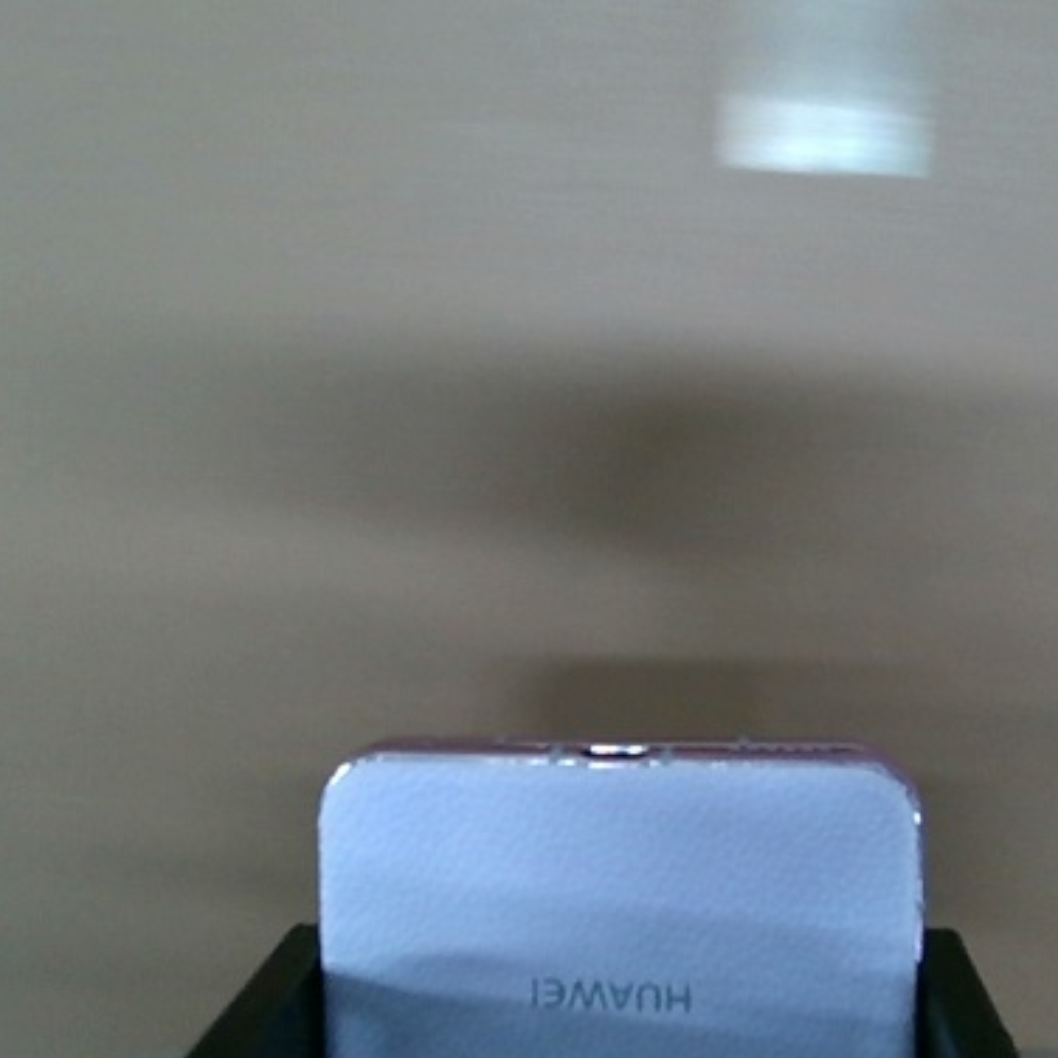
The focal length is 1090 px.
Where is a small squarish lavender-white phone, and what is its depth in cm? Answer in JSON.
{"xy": [617, 963], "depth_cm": 12.8}
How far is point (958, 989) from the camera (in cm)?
13.1
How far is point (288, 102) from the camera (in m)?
0.183
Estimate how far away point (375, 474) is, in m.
0.200
